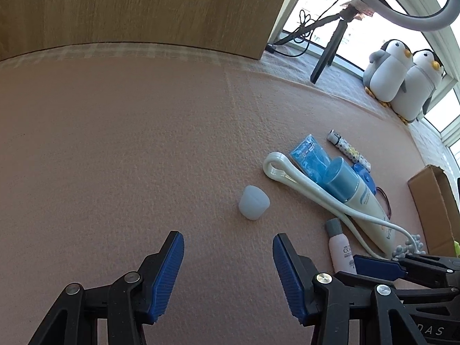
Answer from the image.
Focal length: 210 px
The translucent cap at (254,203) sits 15.4 cm from the camera.
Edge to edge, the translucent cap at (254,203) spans 2.2 cm.
